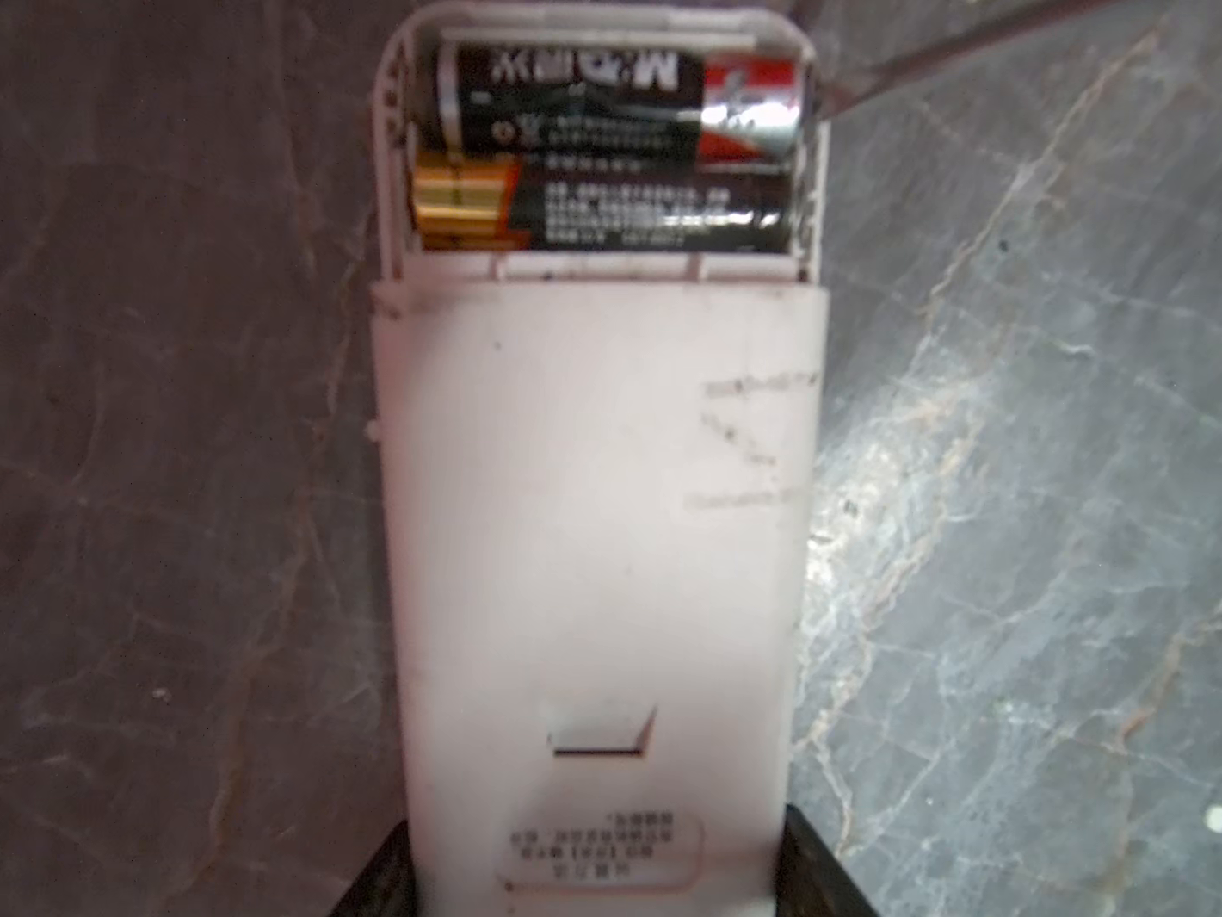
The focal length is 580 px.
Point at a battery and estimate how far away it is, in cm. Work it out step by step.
Location: (672, 105)
Opposite edges: (436, 96), (807, 110)
Size in pixels = √((807 − 436)² + (110 − 96)²) = 371 px
Physical size ≈ 4.2 cm
Depth = focal length × physical size / size in pixels = 580 × 4.2 / 371 = 6.6 cm
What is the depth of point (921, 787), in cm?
9.5
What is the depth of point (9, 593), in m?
0.089
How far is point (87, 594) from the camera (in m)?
0.089
